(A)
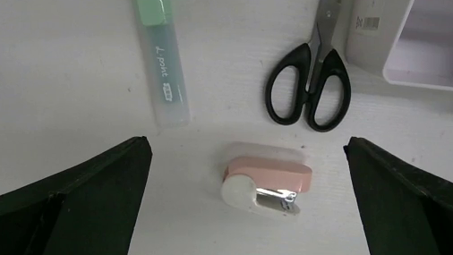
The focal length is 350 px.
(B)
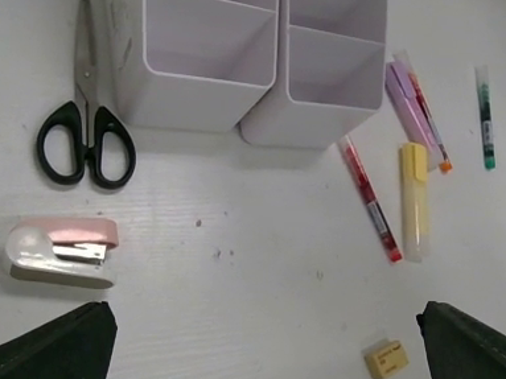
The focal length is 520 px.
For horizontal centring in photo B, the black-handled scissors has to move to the right.
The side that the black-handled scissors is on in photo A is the right.
